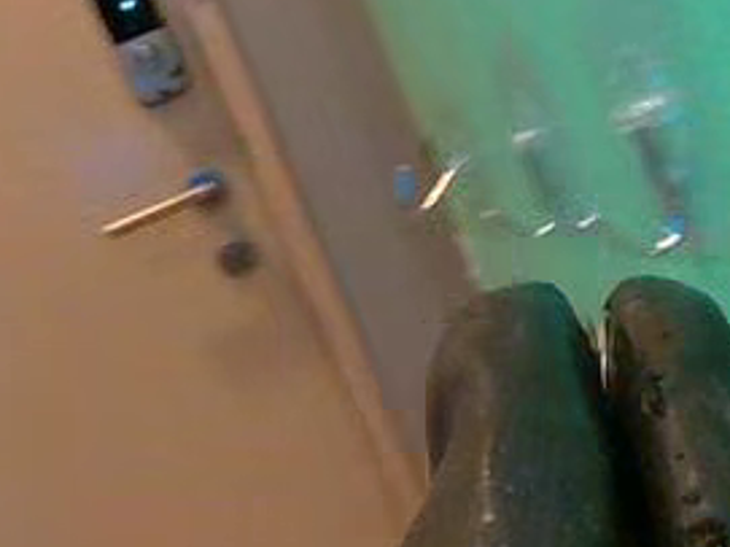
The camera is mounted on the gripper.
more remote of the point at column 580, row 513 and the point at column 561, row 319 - The point at column 561, row 319
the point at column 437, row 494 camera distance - 7.1 centimetres
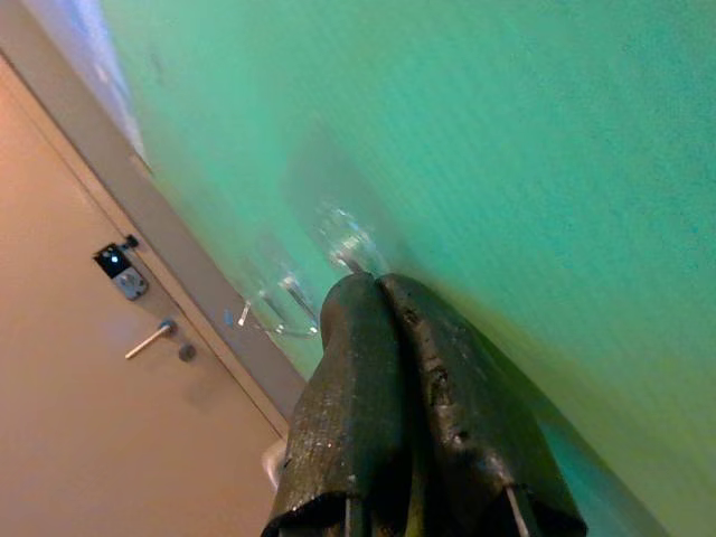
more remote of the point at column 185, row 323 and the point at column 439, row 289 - The point at column 185, row 323
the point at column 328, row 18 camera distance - 7.8 centimetres
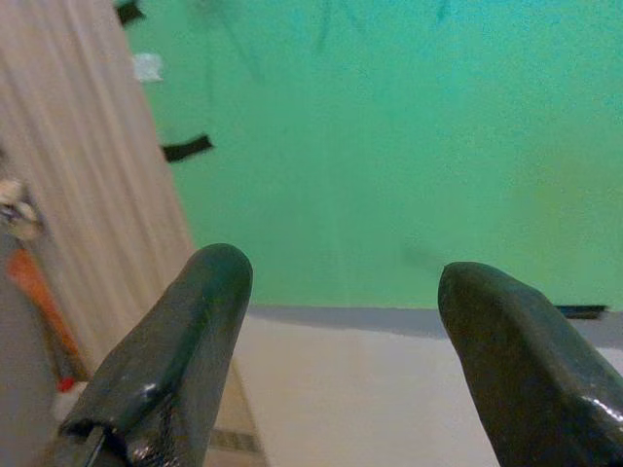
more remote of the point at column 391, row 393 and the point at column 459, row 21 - The point at column 391, row 393
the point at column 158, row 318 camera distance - 6.7 centimetres
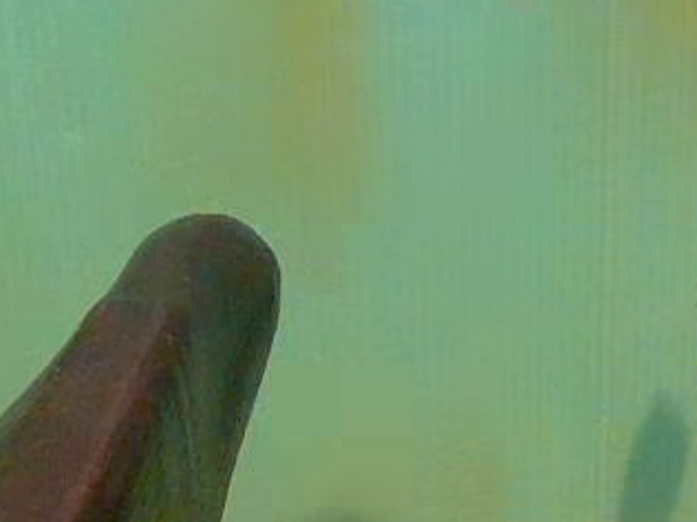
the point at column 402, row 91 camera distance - 20.6 centimetres
